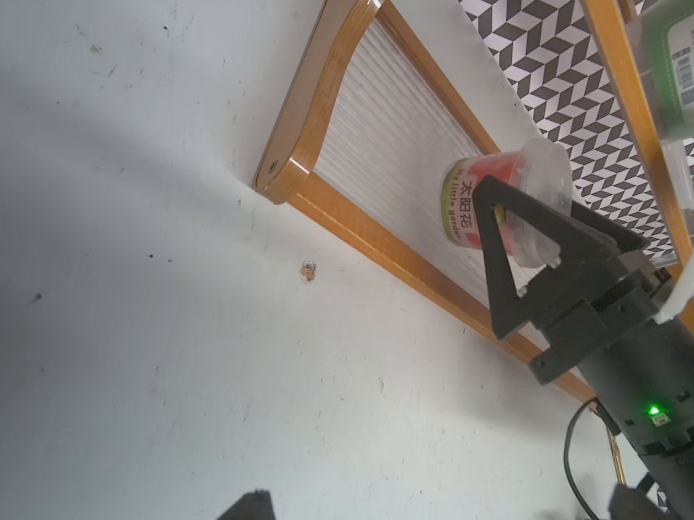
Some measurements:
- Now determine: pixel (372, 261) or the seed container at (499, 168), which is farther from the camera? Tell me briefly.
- My answer is pixel (372, 261).
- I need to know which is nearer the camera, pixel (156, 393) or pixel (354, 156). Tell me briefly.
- Pretty sure it's pixel (156, 393).
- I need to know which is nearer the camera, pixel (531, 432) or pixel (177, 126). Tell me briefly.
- Pixel (177, 126) is in front.
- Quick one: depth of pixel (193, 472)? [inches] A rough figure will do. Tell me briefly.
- Estimated at 6 inches.
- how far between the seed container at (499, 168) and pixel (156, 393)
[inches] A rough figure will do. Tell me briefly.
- ~8 inches
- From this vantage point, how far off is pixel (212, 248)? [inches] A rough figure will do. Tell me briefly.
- Its depth is about 7 inches.
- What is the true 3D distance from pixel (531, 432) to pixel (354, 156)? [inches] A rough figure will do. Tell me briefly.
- 11 inches
